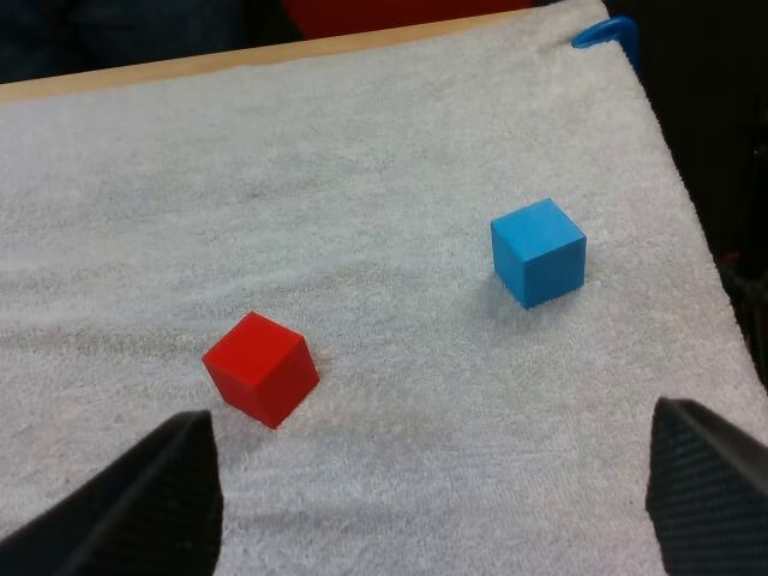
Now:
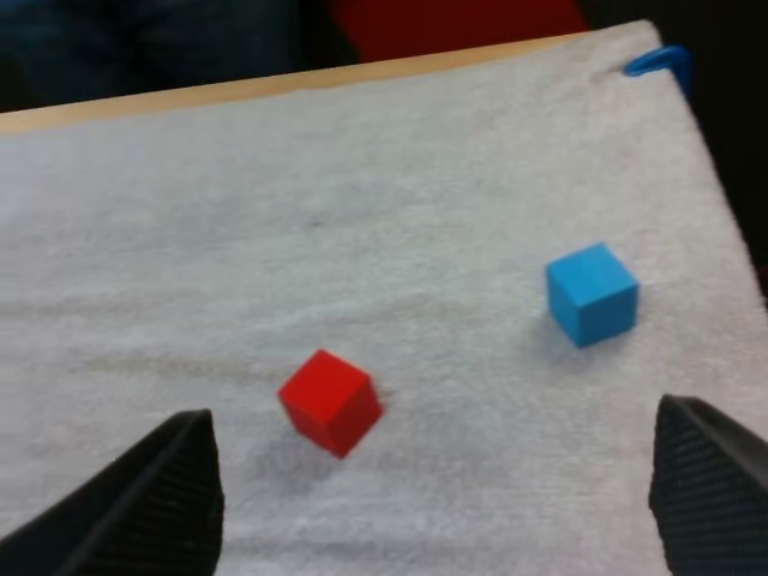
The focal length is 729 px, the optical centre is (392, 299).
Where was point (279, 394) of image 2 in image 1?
[204, 360]
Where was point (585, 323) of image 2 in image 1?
[531, 280]
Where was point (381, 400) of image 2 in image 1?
[317, 367]
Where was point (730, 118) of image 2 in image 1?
[680, 113]
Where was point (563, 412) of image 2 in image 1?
[509, 372]
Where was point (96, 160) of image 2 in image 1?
[23, 138]
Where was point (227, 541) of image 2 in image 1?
hidden
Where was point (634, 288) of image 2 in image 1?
[582, 241]
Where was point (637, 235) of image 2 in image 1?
[585, 197]
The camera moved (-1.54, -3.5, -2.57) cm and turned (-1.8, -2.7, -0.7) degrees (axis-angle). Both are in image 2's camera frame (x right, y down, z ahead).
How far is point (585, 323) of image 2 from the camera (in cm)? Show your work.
Same point in image 1: (531, 280)
Lens distortion: small
Corrected for the turn = (531, 280) rotated by (1.8, 2.7, 0.7) degrees = (568, 259)
Shift in y = 259 − 323 = -64 px
Pixels from centre = 259 − 299 = -40 px
Depth = (focal length × move down − pixels from centre × move ahead) ÷ shift = (729 × (-3.5) − (-40) × (-2.57)) ÷ (-64) = (-2551.5 − 102.8) ÷ (-64) = -2654.3 ÷ (-64) = 41.5 cm
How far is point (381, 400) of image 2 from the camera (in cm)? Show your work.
Same point in image 1: (317, 367)
Lens distortion: small
Corrected for the turn = (317, 367) rotated by (1.8, 2.7, 0.7) degrees = (351, 343)
Shift in y = 343 − 400 = -57 px
Pixels from centre = 343 − 299 = 44 px
Depth = (focal length × move down − pixels from centre × move ahead) ÷ shift = (729 × (-3.5) − 44 × (-2.57)) ÷ (-57) = (-2551.5 − (-113.08)) ÷ (-57) = -2438.42 ÷ (-57) = 42.8 cm
